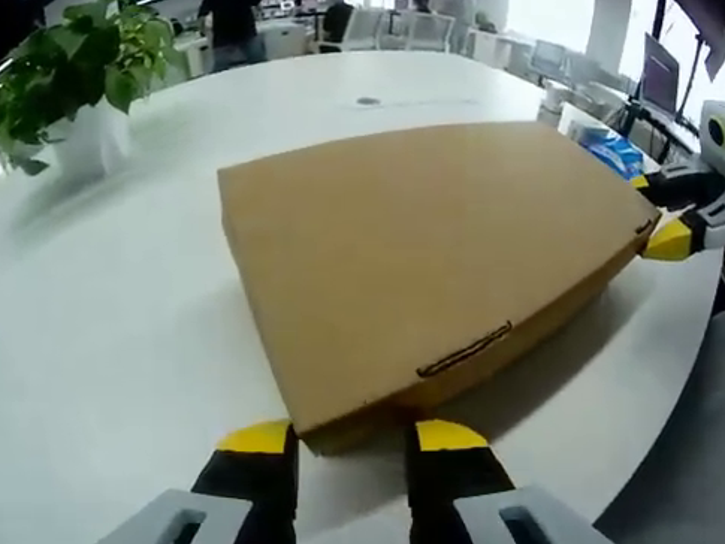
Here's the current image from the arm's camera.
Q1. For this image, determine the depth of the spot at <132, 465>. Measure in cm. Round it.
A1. The distance from the camera to the spot at <132, 465> is 13cm.

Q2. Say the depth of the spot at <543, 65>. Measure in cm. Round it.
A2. The distance between the lens and the spot at <543, 65> is 321cm.

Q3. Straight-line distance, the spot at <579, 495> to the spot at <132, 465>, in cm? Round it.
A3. Straight-line distance, the spot at <579, 495> to the spot at <132, 465>: 28cm.

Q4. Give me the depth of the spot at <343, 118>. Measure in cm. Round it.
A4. The spot at <343, 118> sits 44cm from the camera.

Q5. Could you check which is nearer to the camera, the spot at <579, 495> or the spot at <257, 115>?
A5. Of the spot at <579, 495> and the spot at <257, 115>, the one in front from the camera's view is the spot at <579, 495>.

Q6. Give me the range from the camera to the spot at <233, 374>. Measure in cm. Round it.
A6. The spot at <233, 374> lies at roughly 18cm from the camera.

